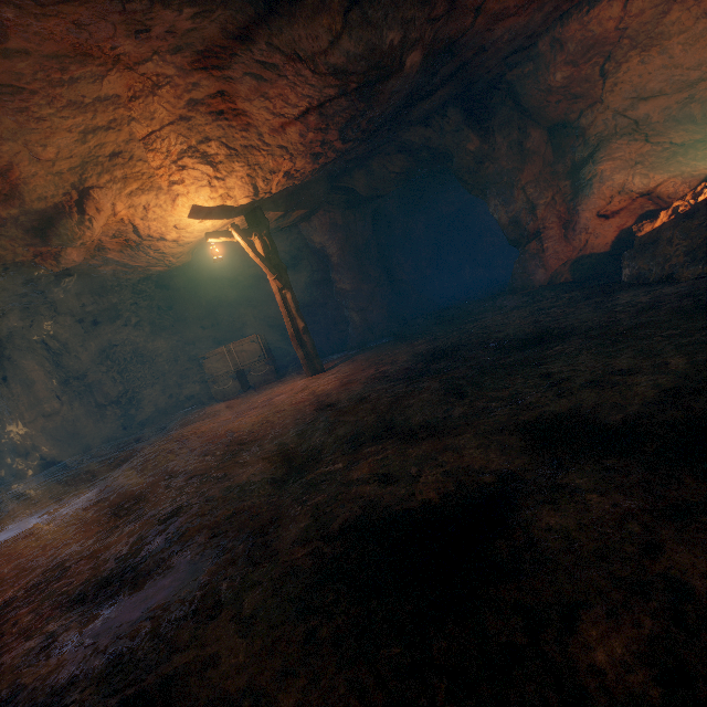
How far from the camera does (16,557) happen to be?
3904 millimetres

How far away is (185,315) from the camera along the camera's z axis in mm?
15000

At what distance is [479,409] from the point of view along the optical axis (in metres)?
3.24

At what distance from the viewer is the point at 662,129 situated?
25.9 feet

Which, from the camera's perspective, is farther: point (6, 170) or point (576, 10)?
point (576, 10)

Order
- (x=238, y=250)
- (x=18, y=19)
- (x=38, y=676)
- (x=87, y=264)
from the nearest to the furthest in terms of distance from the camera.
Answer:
(x=38, y=676)
(x=18, y=19)
(x=87, y=264)
(x=238, y=250)

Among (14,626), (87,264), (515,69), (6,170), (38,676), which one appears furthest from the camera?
(87,264)

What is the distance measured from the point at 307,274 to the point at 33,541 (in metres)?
12.0

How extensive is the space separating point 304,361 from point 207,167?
4927 millimetres

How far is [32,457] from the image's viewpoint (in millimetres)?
11531

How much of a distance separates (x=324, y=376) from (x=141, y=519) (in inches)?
217

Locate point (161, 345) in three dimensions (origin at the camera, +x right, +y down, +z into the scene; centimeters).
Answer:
(-818, -35, 1509)

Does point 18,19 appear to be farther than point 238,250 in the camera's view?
No

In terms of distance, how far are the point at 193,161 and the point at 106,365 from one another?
994 centimetres

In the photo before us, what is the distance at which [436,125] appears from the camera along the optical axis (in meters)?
8.91

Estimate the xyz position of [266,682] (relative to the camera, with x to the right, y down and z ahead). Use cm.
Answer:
(-33, 126, 135)

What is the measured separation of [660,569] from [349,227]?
41.6 feet

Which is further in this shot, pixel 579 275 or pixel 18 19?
pixel 579 275

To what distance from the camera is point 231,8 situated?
14.3 ft

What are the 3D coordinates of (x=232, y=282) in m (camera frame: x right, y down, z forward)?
(-5.16, -3.04, 15.07)

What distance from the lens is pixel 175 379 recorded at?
14.5 metres

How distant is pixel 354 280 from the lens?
13.0 metres

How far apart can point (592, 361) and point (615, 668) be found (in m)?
2.83
